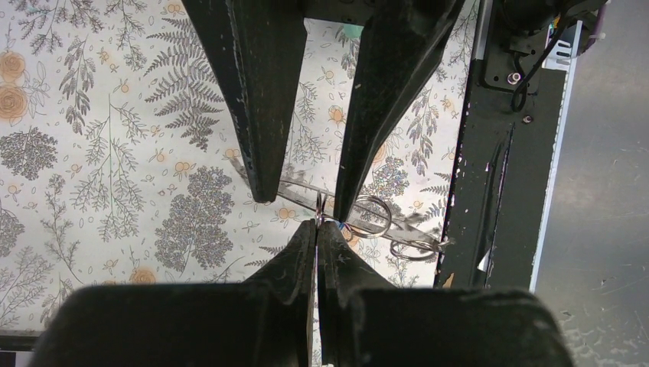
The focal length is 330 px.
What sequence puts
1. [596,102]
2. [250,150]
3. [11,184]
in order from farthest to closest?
1. [596,102]
2. [11,184]
3. [250,150]

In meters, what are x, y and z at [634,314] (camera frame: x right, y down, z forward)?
(0.405, 0.167, 0.428)

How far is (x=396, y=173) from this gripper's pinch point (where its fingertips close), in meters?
0.269

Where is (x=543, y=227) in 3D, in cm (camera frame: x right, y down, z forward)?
(27.6, 5.1, 41.3)

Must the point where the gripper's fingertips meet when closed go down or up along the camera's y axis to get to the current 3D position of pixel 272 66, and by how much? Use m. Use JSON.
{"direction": "up", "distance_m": 0.058}

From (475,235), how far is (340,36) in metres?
0.294

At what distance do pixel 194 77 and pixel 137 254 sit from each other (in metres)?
0.217

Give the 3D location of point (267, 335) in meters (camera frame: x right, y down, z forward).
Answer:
(-0.007, 0.017, 0.038)

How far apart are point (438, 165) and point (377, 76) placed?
0.342m

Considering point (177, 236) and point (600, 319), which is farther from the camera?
point (600, 319)

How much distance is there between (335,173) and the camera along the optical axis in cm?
39.5

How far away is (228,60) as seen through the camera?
0.303 ft

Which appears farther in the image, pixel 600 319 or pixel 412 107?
pixel 600 319

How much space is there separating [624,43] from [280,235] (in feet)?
1.618

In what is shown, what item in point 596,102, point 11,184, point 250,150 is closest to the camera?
point 250,150

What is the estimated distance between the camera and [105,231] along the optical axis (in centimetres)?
37.9

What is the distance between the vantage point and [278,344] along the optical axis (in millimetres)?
47

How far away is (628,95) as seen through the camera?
41.4 centimetres

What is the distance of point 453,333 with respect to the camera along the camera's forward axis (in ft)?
0.099

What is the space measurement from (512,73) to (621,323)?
0.356 metres

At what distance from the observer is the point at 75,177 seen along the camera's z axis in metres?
0.374

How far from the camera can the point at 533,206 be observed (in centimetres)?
41.1

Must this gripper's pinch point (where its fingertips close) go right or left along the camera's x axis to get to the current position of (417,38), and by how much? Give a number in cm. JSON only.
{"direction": "right", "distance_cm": 2.4}

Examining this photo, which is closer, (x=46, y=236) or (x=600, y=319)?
(x=46, y=236)

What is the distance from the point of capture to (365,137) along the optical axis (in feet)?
0.322

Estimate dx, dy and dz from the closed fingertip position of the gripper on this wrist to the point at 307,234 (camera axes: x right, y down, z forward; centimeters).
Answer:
(-0.5, -0.2, -3.1)

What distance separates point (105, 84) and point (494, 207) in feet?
1.592
